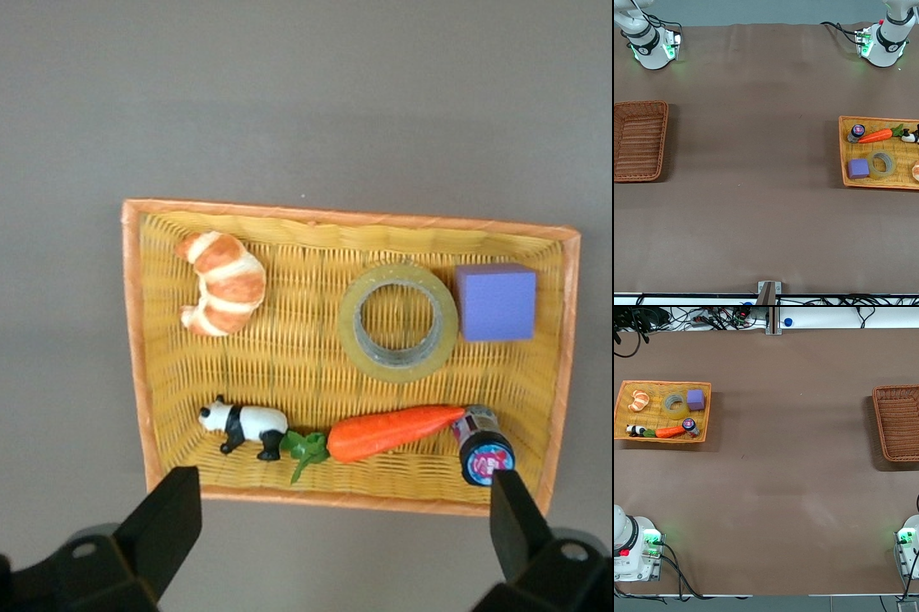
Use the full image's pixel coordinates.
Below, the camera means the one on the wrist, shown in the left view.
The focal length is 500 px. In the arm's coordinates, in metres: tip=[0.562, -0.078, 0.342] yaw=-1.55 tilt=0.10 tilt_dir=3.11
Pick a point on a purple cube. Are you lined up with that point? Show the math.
Purple cube: at (495, 303)
Going straight down, the gripper lands at: (367, 310)
Gap right in the picture ≈ 0.113 m
Gap up in the picture ≈ 0.016 m
Picture right, in the arm's axes = (cos(yaw), sin(yaw)) = (cos(-1.55), sin(-1.55)) = (0.021, -1.000)
Picture up, in the arm's axes = (-sin(yaw), cos(yaw)) = (1.000, 0.021)
Move = gap right × picture right + gap up × picture up = 0.113 × (0.021, -1.000) + 0.016 × (1.000, 0.021) = (0.018, -0.113) m
Goal = tip + move = (0.562, -0.078) + (0.018, -0.113) = (0.580, -0.191) m
Length of the move = √(0.018² + (-0.113)²) = 0.114 m
Lined up (within 0.02 m)? 0.114 ≥ 0.02, so no
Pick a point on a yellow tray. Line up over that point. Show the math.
Yellow tray: at (134, 320)
Going straight down, the gripper lands at: (367, 310)
Gap right in the picture ≈ -0.206 m
Gap up in the picture ≈ 0.006 m, after correcting for the viewing angle (in raw pixels, the point is below the landing spot)
Picture right, in the arm's axes = (cos(yaw), sin(yaw)) = (cos(-1.55), sin(-1.55)) = (0.021, -1.000)
Picture up, in the arm's axes = (-sin(yaw), cos(yaw)) = (1.000, 0.021)
Move = gap right × picture right + gap up × picture up = -0.206 × (0.021, -1.000) + 0.006 × (1.000, 0.021) = (0.002, 0.206) m
Goal = tip + move = (0.562, -0.078) + (0.002, 0.206) = (0.564, 0.128) m
Length of the move = √(0.002² + 0.206²) = 0.206 m
Lined up before the move (within 0.02 m)? 0.206 ≥ 0.02, so no
